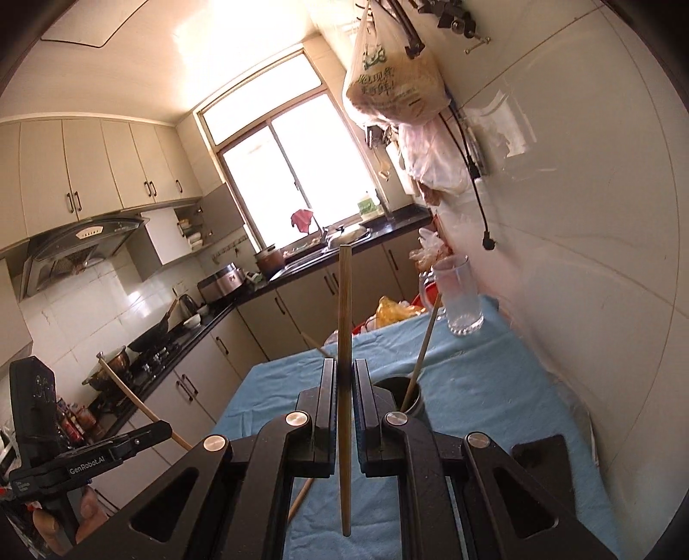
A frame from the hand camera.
1. Check the photo: how much farther is the spot at (463, 132) than the chopstick at (344, 344)?
Options: 1723 mm | 365 mm | 793 mm
365 mm
2. From this vantage point, how far off is the spot at (264, 468)?
Options: 57 mm | 98 mm
57 mm
3. Pick the nearer of the spot at (315, 248) and the spot at (547, 289).
Options: the spot at (315, 248) | the spot at (547, 289)
the spot at (547, 289)
4. Does the spot at (239, 222) fall at a range of less than 3500 mm from the camera?
Options: No | Yes
Yes
